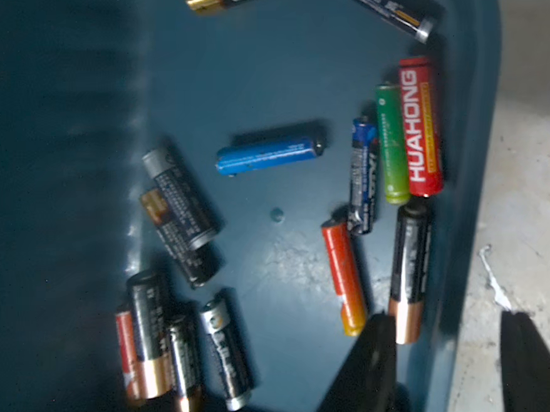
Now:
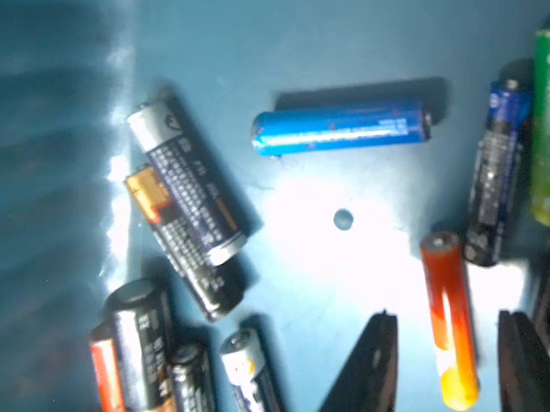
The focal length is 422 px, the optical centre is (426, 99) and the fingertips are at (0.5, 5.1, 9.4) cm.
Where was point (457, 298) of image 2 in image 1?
[346, 258]
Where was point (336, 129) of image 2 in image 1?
[265, 154]
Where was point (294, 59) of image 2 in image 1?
[240, 113]
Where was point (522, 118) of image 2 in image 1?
[370, 137]
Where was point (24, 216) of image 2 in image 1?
[75, 224]
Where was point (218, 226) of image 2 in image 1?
[197, 223]
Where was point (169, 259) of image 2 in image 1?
[167, 249]
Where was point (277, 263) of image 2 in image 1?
[237, 250]
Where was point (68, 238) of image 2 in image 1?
[103, 240]
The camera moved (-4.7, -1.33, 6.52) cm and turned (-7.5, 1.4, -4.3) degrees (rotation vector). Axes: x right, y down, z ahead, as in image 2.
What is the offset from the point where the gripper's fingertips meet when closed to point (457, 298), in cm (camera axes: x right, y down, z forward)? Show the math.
Match in image 1: (346, 258)
Lens distortion: small
Corrected for the turn = (346, 258) rotated by (7.5, -1.4, 4.3) degrees = (329, 192)
Parallax in x = 329 - 457 = -128 px
Pixels from centre = 329 - 426 = -97 px
Depth = (focal length × move right - pixels from centre × move ahead) / parallax = (422 × (-4.7) - (-97) × 6.52) / (-128) = (-1983.4 - (-632.44)) / (-128) = -1350.96 / (-128) = 10.6 cm
Right of the camera ≈ 0.8 cm
Down from the camera ≈ 4.6 cm
Offset = (right, down, depth) - fingertips = (0.8, 4.6, 10.6) - (0.5, 5.1, 9.4) = (0.3, -0.5, 1.2) cm
Between the fingers? maybe
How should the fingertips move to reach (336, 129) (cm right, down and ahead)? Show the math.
Match in image 1: (265, 154)
Lens distortion: small
Corrected for the turn = (265, 154) rotated by (7.5, -1.4, 4.3) degrees = (253, 86)
Parallax in x = 253 - 336 = -83 px
Pixels from centre = 253 - 426 = -173 px
Depth = (focal length × move right - pixels from centre × move ahead) / parallax = (422 × (-4.7) - (-173) × 6.52) / (-83) = (-1983.4 - (-1127.96)) / (-83) = -855.44 / (-83) = 10.3 cm
Right of the camera = (x - centre x) × depth / focal length = (336 - 426) × 10.3 / 422 = -2.2 cm
Down from the camera = (y - centre y) × depth / focal length = (129 - 99) × 10.3 / 422 = 0.7 cm
Offset = (right, down, depth) - fingertips = (-2.2, 0.7, 10.3) - (0.5, 5.1, 9.4) = (-2.7, -4.4, 0.9) cm
Between the fingers? no
